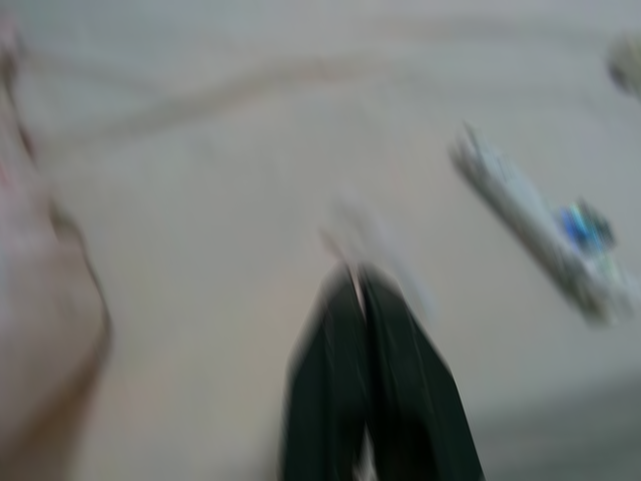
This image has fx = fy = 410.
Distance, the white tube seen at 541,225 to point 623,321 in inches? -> 2
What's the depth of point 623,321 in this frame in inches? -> 7
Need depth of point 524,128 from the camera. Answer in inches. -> 10
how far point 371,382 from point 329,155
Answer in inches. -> 8
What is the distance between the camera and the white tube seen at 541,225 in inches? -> 8
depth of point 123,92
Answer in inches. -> 14
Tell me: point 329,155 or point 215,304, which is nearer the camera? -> point 215,304
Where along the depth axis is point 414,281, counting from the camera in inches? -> 8
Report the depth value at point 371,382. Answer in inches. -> 3
